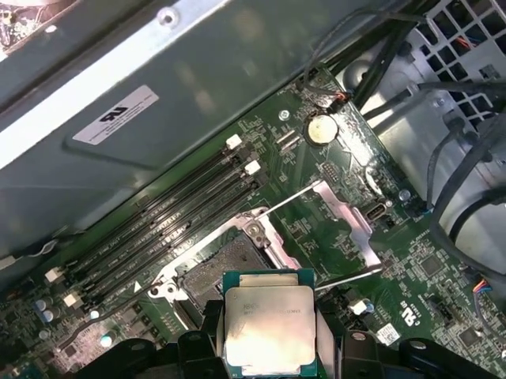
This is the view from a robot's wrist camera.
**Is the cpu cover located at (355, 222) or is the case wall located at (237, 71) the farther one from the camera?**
The cpu cover.

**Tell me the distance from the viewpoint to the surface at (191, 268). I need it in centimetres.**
About 21.8 centimetres.

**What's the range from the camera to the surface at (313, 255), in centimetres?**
About 21.9 centimetres.

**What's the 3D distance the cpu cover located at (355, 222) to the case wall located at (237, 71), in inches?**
About 5.2 inches.

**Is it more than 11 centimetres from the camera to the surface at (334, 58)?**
Yes.

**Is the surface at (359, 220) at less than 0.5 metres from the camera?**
Yes.

